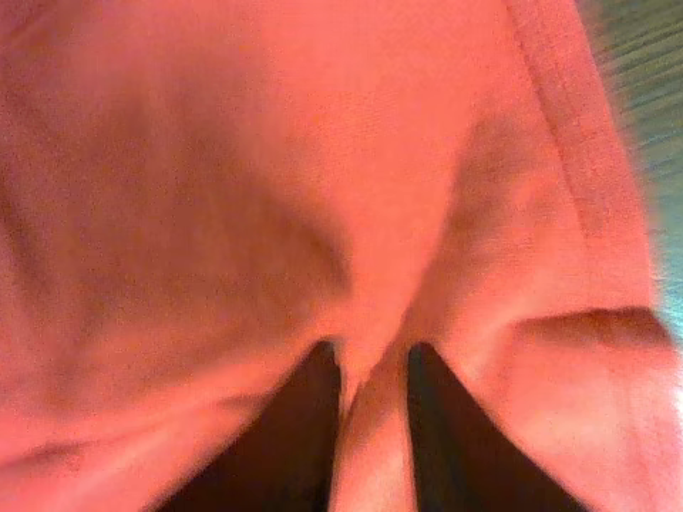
### What's the distance from my viewpoint to the spot at pixel (x=22, y=283) in centimeters? Round it.
approximately 14 centimetres

### What's the distance from my viewpoint to the spot at pixel (x=416, y=164) in centimeters? Round it.
approximately 12 centimetres

### What's the distance from my viewpoint to the spot at pixel (x=197, y=376) in centimeters? Round it.
approximately 13 centimetres

### What's the distance from my viewpoint to the spot at pixel (x=524, y=424) in centimeters? Round it.
approximately 12 centimetres

### What's the distance from my viewpoint to the spot at pixel (x=107, y=67) in centimeters? Round it.
approximately 13 centimetres

### What's the distance from my viewpoint to the spot at pixel (x=430, y=391) in centimeters? Round it.
approximately 7 centimetres

### Please tell me the depth of the spot at pixel (x=245, y=342) as seen from the camera. Report lengths in centimeters. Round it.
approximately 13 centimetres

